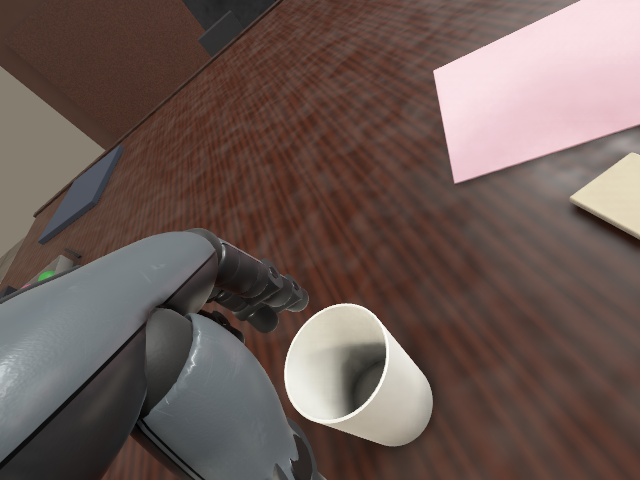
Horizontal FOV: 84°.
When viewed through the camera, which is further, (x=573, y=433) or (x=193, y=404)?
(x=573, y=433)

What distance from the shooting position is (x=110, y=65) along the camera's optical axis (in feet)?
10.938

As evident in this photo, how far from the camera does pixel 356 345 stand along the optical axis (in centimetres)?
27.9

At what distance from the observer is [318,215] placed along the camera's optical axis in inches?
18.58

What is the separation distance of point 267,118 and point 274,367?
1.837 ft

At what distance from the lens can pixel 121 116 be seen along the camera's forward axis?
141.54 inches

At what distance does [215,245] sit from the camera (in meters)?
0.135

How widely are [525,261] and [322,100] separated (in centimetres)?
49.7

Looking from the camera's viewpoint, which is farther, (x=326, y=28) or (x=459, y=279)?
(x=326, y=28)

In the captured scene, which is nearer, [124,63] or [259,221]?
[259,221]

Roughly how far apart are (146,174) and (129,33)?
121.25 inches

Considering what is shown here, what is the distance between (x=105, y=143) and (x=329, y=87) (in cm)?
384.0

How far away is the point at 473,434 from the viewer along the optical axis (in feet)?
0.791

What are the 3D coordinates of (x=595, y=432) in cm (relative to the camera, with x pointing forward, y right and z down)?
(21.0, 16.2, 11.3)

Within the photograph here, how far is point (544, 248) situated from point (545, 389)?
0.363 feet

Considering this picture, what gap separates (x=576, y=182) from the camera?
30.6cm

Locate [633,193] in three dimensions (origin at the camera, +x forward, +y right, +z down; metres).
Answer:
(0.267, 0.234, -0.035)

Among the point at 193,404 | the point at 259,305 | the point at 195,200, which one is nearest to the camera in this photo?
the point at 193,404

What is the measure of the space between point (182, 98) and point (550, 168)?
4.267 ft

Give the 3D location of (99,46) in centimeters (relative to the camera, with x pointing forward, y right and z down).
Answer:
(323.0, -199.0, -174.6)

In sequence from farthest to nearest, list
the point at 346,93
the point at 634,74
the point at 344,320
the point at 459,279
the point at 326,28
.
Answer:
1. the point at 326,28
2. the point at 346,93
3. the point at 634,74
4. the point at 459,279
5. the point at 344,320

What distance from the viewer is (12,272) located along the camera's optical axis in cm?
116.4

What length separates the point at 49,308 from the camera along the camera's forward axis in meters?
0.064
